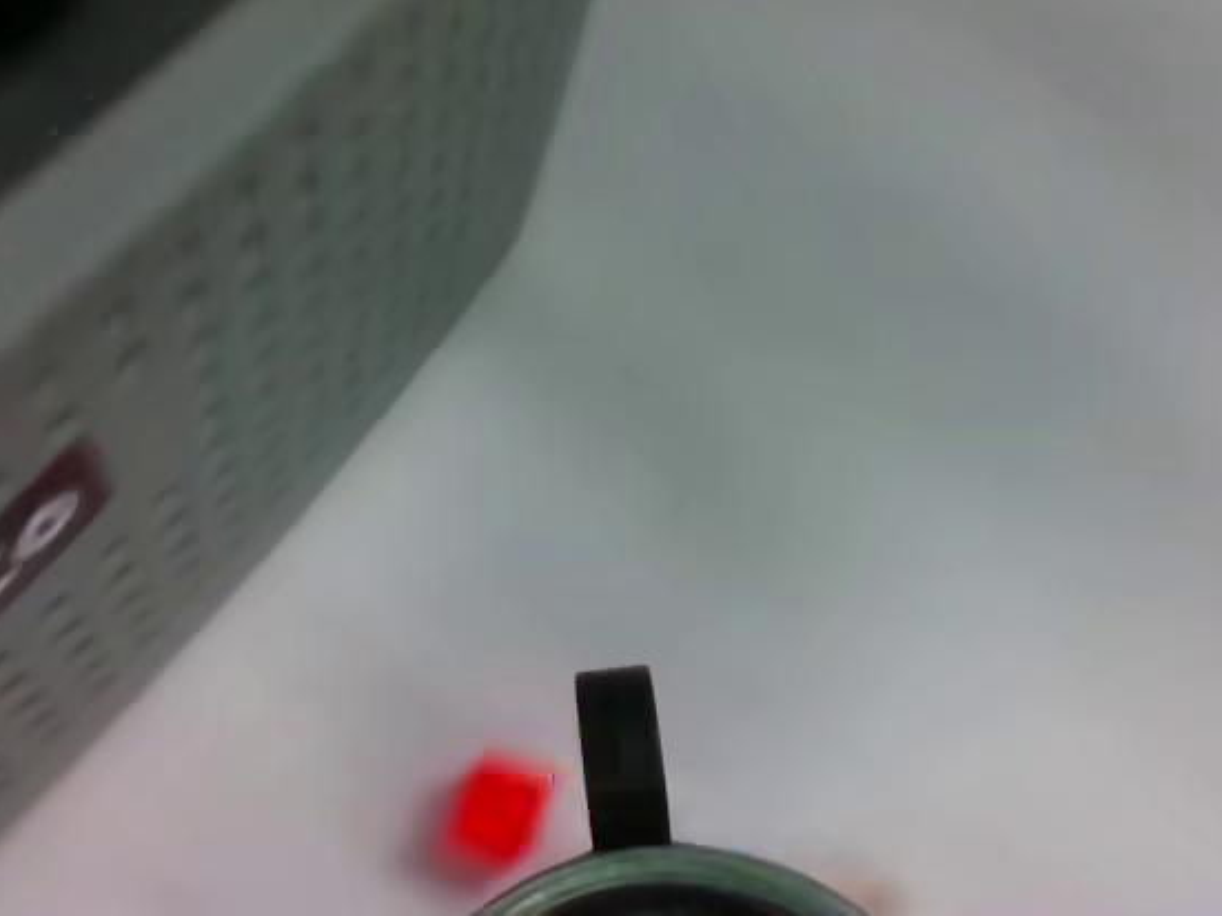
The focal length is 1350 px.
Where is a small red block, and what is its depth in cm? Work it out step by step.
Pixel: (500, 806)
Edge pixels: (479, 870), (515, 760)
Size in pixels = √((515 − 479)² + (870 − 760)²) = 116 px
True size ≈ 2.2 cm
Distance from the camera = focal length × true size / size in pixels = 1350 × 2.2 / 116 = 25.6 cm
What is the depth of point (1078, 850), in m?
0.294
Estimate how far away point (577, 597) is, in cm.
29.1
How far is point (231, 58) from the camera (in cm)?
14.3
